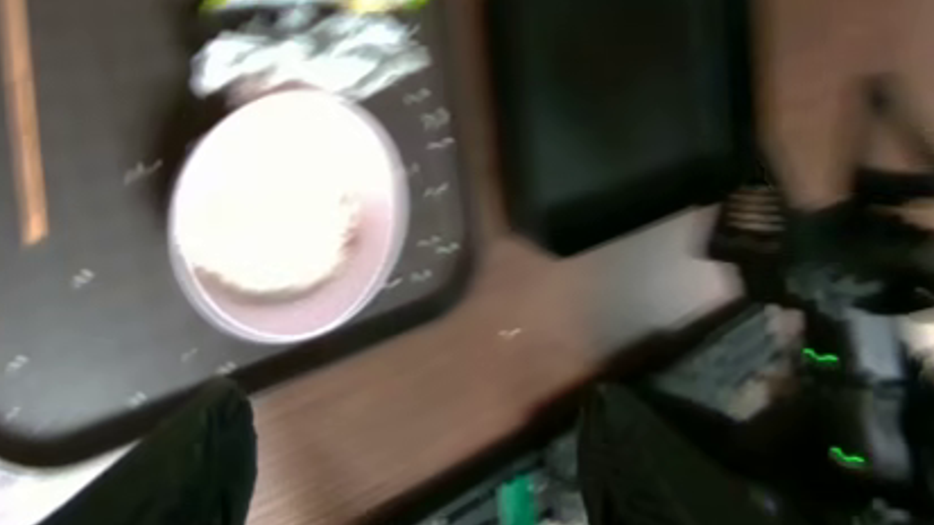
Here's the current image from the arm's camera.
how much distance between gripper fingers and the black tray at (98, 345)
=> Approximately 29.9 centimeters.
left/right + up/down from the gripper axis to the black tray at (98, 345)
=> Left: 14.7 centimeters; down: 16.0 centimeters.
